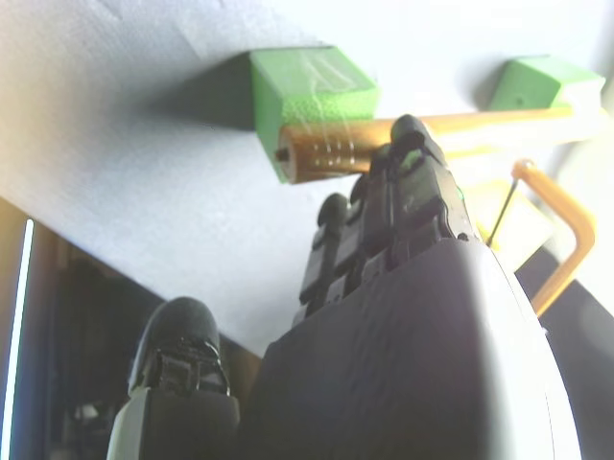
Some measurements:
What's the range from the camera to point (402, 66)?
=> 0.25 m
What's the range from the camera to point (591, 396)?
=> 0.58 m
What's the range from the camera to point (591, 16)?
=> 0.30 m
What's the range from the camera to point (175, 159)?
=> 0.23 m
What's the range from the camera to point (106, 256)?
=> 0.26 m
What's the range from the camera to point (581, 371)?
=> 0.60 m
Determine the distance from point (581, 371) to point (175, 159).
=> 0.77 m
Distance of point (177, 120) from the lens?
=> 0.21 m
